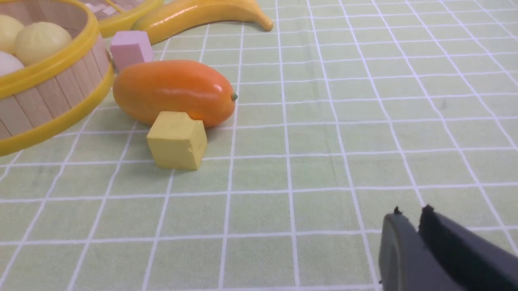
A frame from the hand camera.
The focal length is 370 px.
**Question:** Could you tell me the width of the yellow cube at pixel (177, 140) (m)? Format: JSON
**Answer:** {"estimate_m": 0.051}

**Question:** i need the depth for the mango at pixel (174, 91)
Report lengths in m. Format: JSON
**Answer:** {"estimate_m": 0.307}

